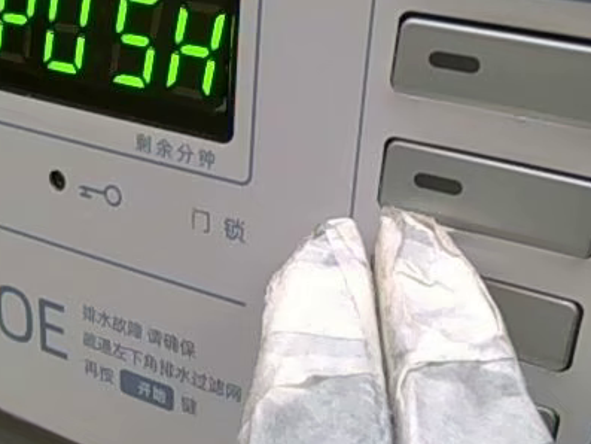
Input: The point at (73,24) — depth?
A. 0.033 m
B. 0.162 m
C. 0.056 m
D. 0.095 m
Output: B.
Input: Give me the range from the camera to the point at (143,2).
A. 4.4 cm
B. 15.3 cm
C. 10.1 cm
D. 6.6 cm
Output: B.
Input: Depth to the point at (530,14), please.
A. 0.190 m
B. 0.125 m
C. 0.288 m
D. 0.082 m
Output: B.
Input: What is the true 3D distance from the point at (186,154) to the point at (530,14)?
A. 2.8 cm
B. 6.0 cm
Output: B.
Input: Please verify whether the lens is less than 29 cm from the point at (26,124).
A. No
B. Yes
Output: B.
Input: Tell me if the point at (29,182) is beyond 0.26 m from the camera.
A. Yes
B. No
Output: B.
